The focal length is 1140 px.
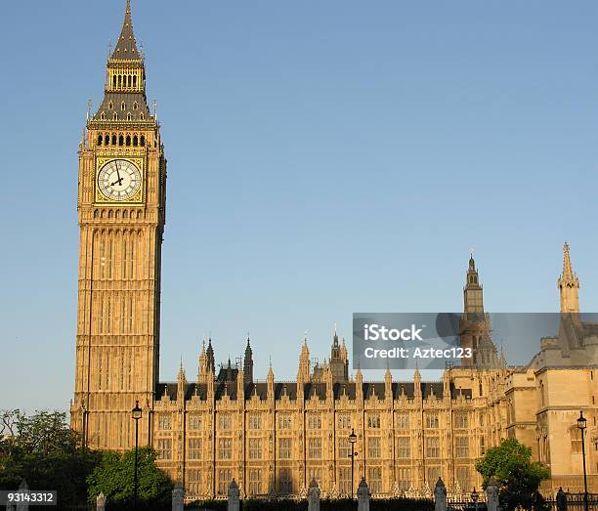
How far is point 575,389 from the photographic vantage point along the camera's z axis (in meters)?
79.8

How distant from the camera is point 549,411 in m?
79.6

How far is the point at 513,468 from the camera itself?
76.8 m

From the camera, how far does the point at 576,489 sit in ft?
254

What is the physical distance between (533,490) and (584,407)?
8.47 m

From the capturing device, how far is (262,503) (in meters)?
63.9

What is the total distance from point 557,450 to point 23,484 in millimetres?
37621

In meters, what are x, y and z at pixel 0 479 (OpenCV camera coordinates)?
(-19.15, 14.36, 73.12)

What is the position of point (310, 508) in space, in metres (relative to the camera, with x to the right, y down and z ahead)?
(0.56, 12.68, 57.12)

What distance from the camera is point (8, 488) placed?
7288 cm

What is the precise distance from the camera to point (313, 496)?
188ft

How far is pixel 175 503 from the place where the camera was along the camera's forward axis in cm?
5703

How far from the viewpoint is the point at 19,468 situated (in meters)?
76.0

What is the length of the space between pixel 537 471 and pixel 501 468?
299 cm

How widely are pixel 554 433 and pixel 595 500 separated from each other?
51.9 ft

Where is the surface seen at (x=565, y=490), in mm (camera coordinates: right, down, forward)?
(18221, 16115, 78000)

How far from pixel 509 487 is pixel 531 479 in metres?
1.50

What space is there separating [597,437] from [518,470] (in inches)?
238
